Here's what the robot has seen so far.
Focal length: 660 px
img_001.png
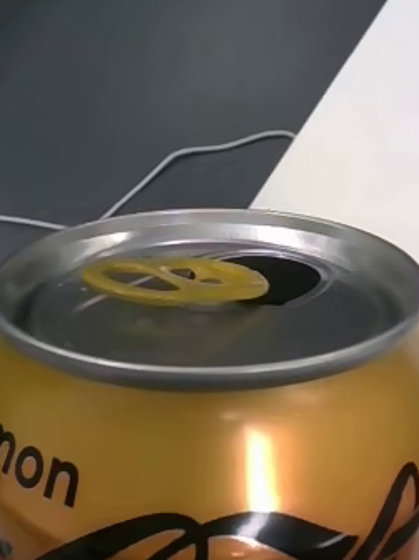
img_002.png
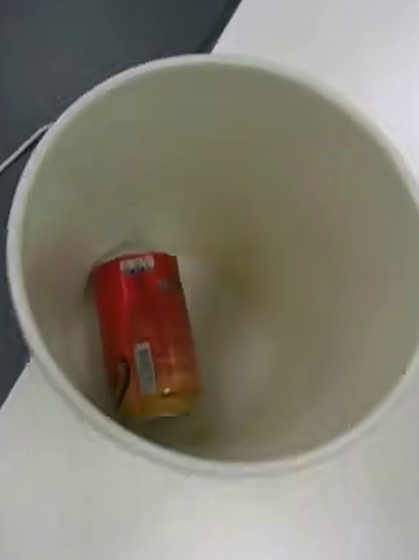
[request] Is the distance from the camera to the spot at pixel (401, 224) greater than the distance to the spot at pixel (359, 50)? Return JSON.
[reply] {"estimate": false}
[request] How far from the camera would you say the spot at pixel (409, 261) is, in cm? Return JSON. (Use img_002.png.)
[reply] {"estimate_cm": 35}
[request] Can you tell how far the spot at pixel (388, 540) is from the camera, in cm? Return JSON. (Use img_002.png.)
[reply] {"estimate_cm": 52}
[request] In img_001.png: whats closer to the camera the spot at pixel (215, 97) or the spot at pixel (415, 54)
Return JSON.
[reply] {"estimate": "spot at pixel (415, 54)"}
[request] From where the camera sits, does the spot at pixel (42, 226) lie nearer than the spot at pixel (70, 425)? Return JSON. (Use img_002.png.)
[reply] {"estimate": true}
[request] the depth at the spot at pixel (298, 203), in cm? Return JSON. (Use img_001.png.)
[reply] {"estimate_cm": 50}
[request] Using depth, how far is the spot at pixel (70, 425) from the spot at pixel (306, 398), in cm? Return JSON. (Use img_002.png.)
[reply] {"estimate_cm": 19}
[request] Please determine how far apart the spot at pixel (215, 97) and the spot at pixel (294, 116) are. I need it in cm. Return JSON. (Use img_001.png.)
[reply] {"estimate_cm": 18}
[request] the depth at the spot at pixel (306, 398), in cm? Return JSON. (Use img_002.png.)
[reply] {"estimate_cm": 42}
